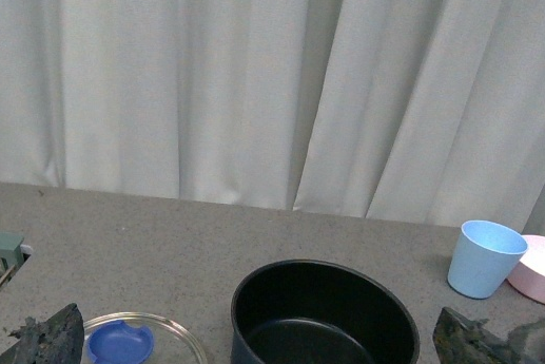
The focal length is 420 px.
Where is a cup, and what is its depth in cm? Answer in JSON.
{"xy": [489, 249], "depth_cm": 50.8}
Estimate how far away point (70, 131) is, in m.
0.688
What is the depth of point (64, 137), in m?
0.703
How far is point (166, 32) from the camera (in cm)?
58.4
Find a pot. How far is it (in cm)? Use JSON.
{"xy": [326, 346], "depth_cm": 45.6}
